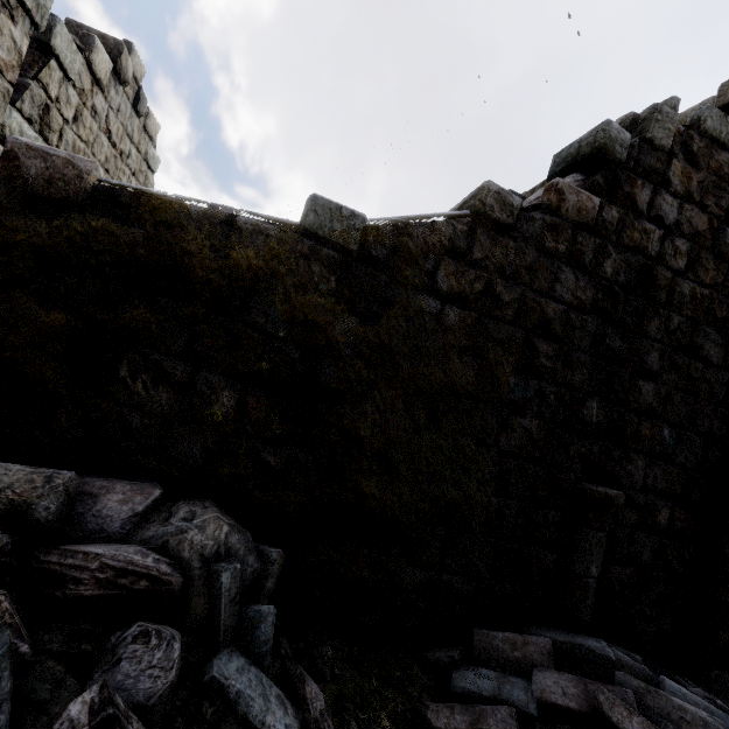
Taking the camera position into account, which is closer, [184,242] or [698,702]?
[184,242]

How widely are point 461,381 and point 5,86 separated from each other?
4869 mm

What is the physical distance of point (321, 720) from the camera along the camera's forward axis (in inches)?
87.7

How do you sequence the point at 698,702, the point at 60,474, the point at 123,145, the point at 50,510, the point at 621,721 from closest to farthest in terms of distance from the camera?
the point at 50,510
the point at 60,474
the point at 621,721
the point at 698,702
the point at 123,145

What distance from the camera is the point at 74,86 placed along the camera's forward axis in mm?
4716

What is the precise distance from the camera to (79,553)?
6.54 ft

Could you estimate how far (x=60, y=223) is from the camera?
2.67m

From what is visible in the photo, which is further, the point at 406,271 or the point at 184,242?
the point at 406,271

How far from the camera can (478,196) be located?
3650 mm

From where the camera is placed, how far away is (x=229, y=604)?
2.32 meters

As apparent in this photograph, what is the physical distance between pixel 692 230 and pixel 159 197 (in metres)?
5.56

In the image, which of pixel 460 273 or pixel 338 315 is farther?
pixel 460 273

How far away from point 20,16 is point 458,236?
14.0 ft

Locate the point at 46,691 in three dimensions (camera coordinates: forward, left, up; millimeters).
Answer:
(1574, 1335, -1368)

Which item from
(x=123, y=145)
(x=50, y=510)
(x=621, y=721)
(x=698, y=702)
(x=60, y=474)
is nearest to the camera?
(x=50, y=510)

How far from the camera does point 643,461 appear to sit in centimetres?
426

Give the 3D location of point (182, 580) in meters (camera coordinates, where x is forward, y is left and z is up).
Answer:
(2.11, 1.02, -1.21)

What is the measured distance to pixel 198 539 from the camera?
2.45m

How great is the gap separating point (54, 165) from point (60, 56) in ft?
9.58

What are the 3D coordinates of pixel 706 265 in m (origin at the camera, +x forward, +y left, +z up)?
(4.36, -4.00, 1.17)

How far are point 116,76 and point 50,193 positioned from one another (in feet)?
14.7

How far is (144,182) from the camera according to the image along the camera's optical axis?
7523 millimetres

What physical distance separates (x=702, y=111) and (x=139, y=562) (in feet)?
22.6
